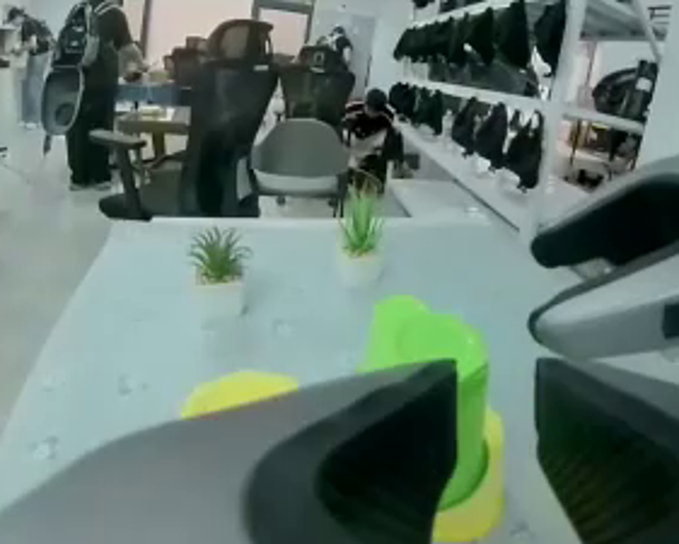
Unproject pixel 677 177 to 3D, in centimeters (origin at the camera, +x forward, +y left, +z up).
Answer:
(11.9, -15.8, 3.9)

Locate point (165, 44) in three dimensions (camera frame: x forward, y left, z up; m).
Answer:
(4.717, 2.673, 2.933)

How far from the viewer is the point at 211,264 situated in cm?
40.8

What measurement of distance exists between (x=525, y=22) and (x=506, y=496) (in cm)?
143.0

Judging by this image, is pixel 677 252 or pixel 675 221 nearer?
pixel 677 252

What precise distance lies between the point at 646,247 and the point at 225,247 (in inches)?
15.26

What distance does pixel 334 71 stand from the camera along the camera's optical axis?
2.320 m

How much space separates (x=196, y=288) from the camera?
40.3cm

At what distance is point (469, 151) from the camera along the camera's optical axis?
1.510 m

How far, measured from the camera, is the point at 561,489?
83 mm

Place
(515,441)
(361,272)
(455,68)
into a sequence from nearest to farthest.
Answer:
(515,441) → (361,272) → (455,68)

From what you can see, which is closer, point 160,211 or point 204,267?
point 204,267

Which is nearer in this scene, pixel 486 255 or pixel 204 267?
pixel 204 267

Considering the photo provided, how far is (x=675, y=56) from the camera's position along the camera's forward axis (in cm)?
75.6

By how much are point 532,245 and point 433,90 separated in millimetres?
2048

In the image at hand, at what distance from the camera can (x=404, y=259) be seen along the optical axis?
21.65 inches

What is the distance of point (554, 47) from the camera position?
0.854 metres

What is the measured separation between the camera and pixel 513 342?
38.6 cm

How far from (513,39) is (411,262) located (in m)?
1.065

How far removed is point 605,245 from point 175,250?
53.4 centimetres

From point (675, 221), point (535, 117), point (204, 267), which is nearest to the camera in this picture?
point (675, 221)

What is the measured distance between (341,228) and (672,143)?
1.283 meters

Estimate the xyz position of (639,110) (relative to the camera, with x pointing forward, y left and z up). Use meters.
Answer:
(0.996, -1.142, 0.616)
